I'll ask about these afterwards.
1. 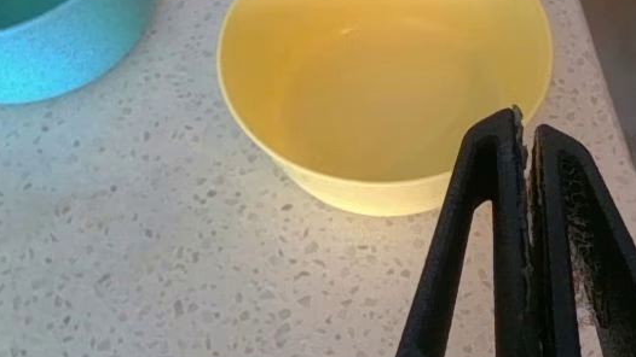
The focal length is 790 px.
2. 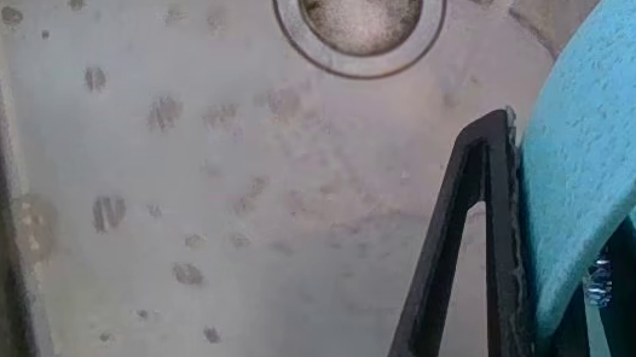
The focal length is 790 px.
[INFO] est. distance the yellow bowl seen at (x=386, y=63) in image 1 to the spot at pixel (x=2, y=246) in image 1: 6.5 in.
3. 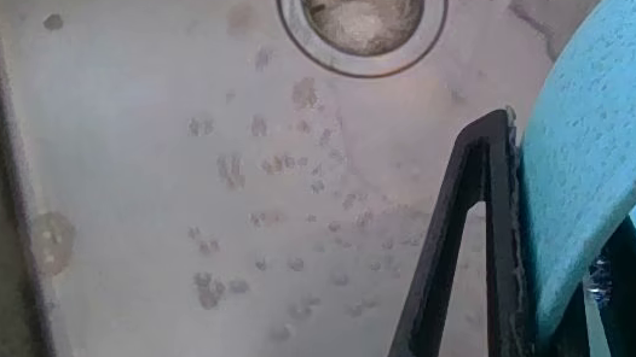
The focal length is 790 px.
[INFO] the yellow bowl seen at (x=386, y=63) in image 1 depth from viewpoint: 13.0 in.
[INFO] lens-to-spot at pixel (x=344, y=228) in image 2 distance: 19.8 in.
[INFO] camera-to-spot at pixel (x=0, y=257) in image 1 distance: 12.3 in.
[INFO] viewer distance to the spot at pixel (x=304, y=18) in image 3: 20.6 in.
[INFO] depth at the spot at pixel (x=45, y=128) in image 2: 19.5 in.
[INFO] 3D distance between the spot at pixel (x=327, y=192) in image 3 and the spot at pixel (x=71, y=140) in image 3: 6.1 in.
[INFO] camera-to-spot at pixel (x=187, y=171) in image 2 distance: 19.7 in.
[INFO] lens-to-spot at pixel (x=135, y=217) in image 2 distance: 19.4 in.
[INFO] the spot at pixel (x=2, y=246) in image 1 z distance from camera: 12.4 in.
